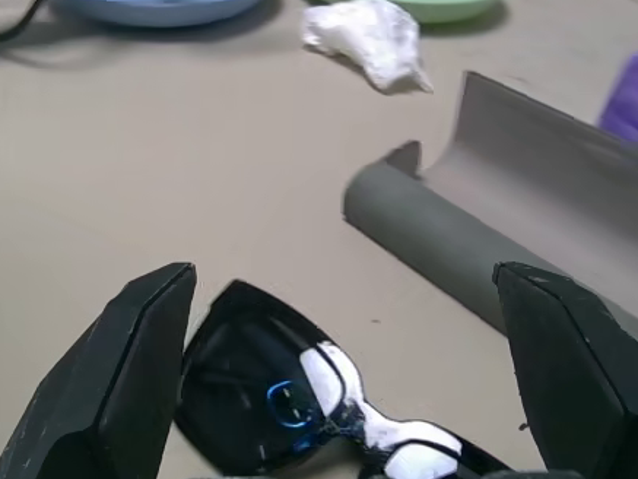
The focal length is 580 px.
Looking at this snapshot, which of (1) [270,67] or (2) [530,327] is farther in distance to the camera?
(1) [270,67]

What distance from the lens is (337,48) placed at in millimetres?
397

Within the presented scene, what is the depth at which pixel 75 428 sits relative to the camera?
75mm

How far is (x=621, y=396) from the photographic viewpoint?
0.083 metres

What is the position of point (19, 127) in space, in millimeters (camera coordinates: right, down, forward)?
(-158, -59, 295)

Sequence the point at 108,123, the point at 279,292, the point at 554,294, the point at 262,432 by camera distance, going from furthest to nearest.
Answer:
the point at 108,123
the point at 279,292
the point at 262,432
the point at 554,294

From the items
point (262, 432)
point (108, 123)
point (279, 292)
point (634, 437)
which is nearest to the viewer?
point (634, 437)

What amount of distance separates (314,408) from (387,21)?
290 mm

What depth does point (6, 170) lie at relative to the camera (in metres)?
0.267

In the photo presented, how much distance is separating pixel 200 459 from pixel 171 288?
0.088 m

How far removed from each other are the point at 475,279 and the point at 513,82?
0.753 feet

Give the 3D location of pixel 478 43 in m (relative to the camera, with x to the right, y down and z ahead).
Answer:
(0.125, -0.155, 0.459)

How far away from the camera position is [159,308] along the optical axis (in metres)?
0.103

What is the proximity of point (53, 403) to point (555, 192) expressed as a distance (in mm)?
259

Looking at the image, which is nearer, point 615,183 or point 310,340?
point 310,340

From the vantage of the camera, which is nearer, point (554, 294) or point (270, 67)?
point (554, 294)

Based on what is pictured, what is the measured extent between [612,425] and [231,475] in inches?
4.71

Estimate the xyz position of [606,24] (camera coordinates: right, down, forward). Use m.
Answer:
(0.257, -0.193, 0.527)

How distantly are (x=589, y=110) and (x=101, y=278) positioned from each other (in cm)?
33.1

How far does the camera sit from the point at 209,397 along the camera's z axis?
0.612ft

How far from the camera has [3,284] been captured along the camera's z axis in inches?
8.45

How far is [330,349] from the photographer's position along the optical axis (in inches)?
7.70

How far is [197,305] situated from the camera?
0.221 meters
